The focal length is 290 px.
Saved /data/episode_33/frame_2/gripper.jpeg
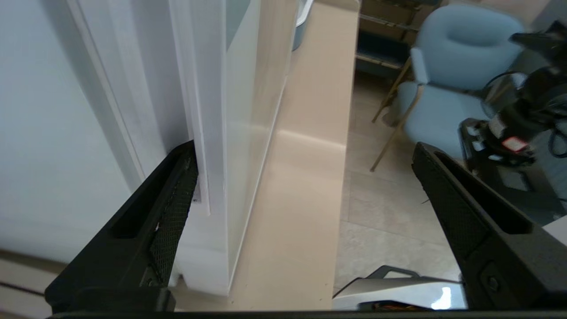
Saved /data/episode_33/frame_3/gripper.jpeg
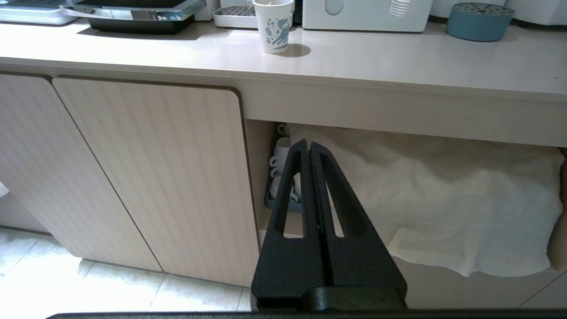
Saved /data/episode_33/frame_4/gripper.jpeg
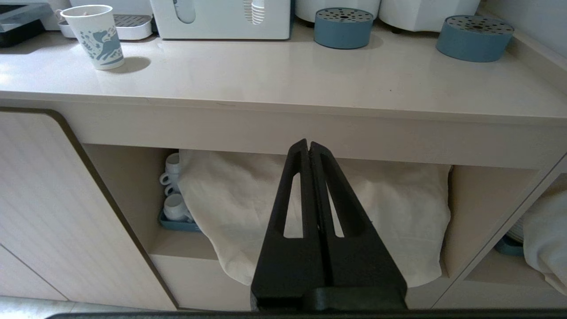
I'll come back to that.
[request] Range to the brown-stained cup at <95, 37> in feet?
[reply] approx. 1.5 feet
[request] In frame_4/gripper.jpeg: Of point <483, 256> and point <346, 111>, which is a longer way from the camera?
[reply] point <483, 256>
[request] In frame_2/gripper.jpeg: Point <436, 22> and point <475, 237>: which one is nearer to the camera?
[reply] point <475, 237>
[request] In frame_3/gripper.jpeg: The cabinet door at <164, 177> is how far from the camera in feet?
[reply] approx. 2.4 feet
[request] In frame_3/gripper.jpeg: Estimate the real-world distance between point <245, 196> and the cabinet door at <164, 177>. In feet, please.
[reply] approx. 0.7 feet
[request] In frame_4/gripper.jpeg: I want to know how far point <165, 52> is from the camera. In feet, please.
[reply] approx. 1.9 feet
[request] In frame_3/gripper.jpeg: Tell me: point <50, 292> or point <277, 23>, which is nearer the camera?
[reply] point <277, 23>
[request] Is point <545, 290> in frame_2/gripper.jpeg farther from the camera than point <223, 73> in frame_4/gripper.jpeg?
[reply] no
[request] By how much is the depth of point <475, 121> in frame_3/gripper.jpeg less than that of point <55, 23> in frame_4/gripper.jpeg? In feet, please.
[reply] 0.4 feet
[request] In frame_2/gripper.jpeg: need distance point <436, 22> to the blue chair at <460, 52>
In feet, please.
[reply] approx. 0.7 feet
